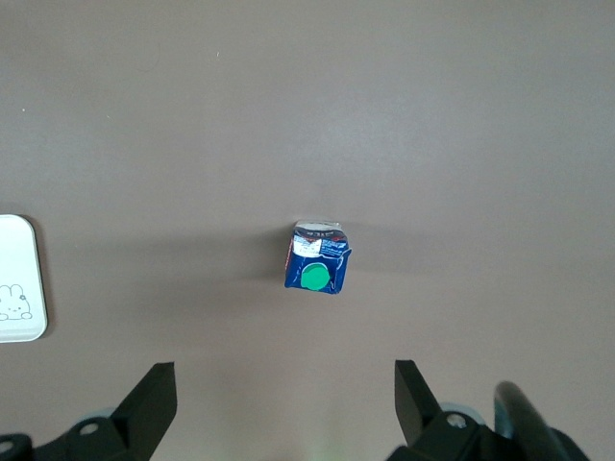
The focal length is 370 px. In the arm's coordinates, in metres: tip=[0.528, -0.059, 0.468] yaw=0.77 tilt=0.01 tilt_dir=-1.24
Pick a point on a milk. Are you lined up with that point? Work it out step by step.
Milk: pixel (318, 258)
Where the gripper would land: (299, 254)
Error right in the image ≈ 0.021 m
Error up in the image ≈ -0.005 m
Image right, in the arm's axes = (cos(yaw), sin(yaw)) = (cos(0.77), sin(0.77)) = (0.718, 0.696)
Image up, in the arm's axes = (-sin(yaw), cos(yaw)) = (-0.696, 0.718)
Move = error right × image right + error up × image up = 0.021 × (0.718, 0.696) + (-0.005) × (-0.696, 0.718) = (0.019, 0.011) m
New position = tip + move = (0.528, -0.059) + (0.019, 0.011) = (0.547, -0.048) m
Length of the move = √(0.019² + 0.011²) = 0.022 m
Lined up (within 0.02 m)? 0.022 ≥ 0.02, so no
